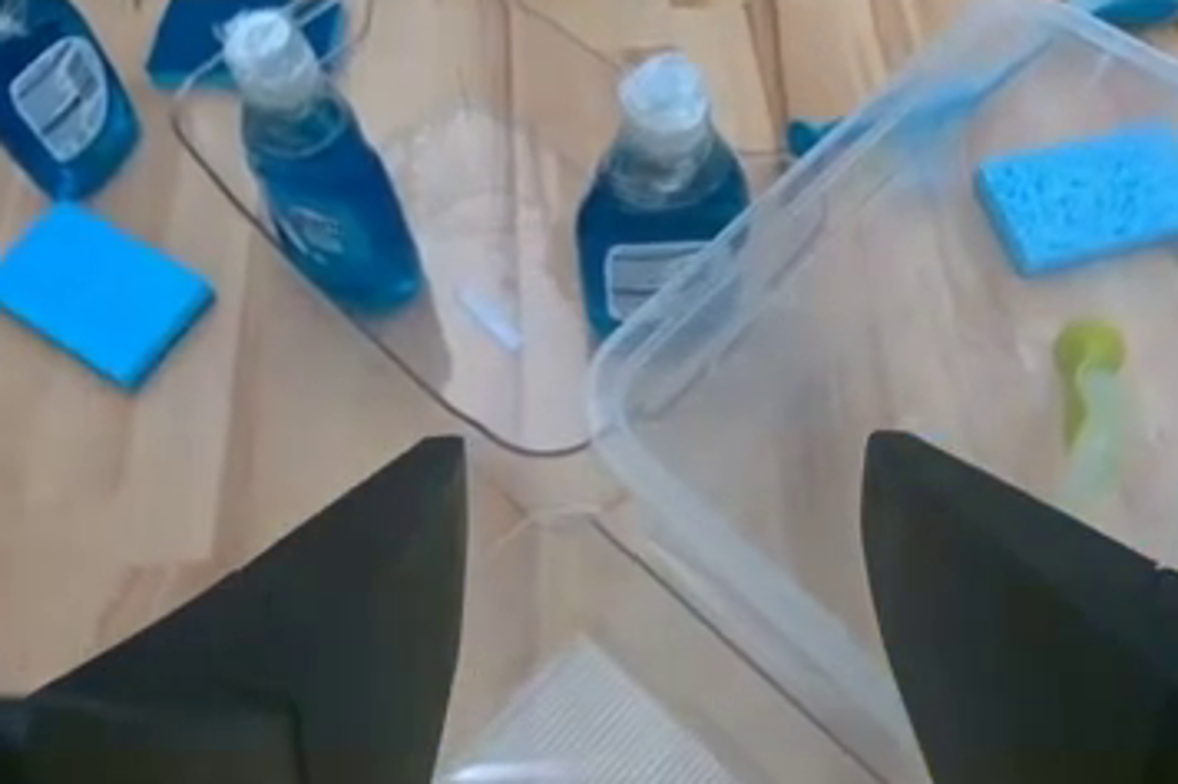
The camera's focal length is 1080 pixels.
For the blue sponge at pixel 77,282, is its width over 5 centimetres? Write 1 for yes and 0 for no. 1
Where along the depth axis is the blue sponge at pixel 77,282, counting from the camera? A rough figure will do. Say it as you would aloud. fifty-three centimetres
So how far is the blue sponge at pixel 77,282 from the light-blue sponge at pixel 1093,200? A rough figure will do. Say it as you would aloud. fifty centimetres
